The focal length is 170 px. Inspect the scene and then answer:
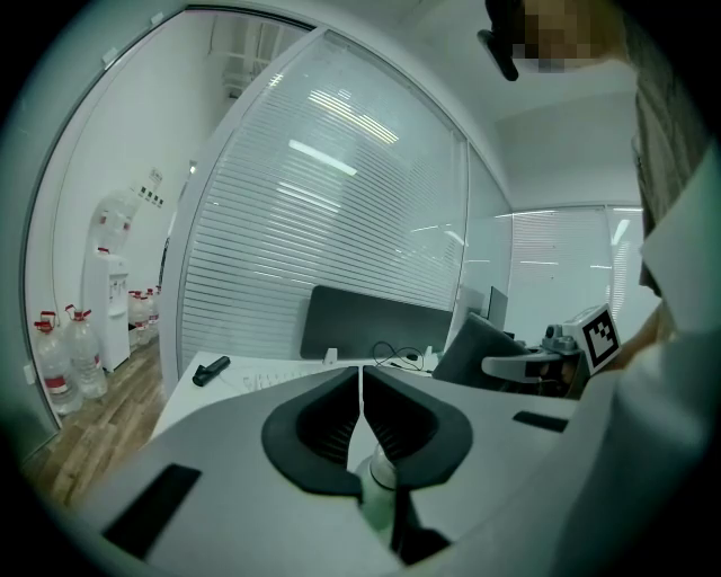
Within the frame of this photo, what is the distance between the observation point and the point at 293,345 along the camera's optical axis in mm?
513

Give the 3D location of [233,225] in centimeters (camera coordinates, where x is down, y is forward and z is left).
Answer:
(-17.1, 39.7, 35.1)

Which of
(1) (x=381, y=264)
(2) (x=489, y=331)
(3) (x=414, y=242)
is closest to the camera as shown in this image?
(2) (x=489, y=331)

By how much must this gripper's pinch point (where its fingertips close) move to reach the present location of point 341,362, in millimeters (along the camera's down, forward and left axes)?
(211, 457, 70)

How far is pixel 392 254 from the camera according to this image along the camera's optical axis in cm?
69.2

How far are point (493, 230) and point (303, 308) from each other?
1.726m

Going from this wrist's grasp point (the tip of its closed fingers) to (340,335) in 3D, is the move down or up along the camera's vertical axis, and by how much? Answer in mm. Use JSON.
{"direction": "down", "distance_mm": 109}

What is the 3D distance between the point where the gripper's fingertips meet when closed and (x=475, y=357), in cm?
17.7

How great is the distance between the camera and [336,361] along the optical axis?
0.553 m

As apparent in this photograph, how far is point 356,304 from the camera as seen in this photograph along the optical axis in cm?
57.5

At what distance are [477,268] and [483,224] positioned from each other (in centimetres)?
39.0

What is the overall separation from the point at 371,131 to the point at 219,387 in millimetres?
1003

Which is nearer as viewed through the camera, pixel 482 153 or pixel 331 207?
pixel 331 207

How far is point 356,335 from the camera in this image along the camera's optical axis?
1.939ft

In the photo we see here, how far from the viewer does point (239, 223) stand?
40.3 cm

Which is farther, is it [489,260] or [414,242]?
[489,260]

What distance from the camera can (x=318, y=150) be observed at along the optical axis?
48.6 centimetres

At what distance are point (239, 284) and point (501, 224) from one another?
2.187 meters

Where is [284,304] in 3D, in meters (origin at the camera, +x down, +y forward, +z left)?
(0.054, 0.493, 0.230)

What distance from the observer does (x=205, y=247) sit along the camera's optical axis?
363mm

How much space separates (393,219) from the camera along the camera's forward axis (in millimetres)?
679

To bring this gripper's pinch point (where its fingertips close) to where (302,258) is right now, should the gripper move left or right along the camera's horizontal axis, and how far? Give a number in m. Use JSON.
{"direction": "left", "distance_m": 0.186}

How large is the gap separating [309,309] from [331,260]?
17.8 centimetres

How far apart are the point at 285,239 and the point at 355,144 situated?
470 mm

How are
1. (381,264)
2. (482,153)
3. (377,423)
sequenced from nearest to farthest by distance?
(377,423) → (381,264) → (482,153)

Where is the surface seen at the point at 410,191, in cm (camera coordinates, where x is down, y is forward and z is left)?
(-45.1, 71.6, -23.9)

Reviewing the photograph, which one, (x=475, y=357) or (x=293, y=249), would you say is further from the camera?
(x=293, y=249)
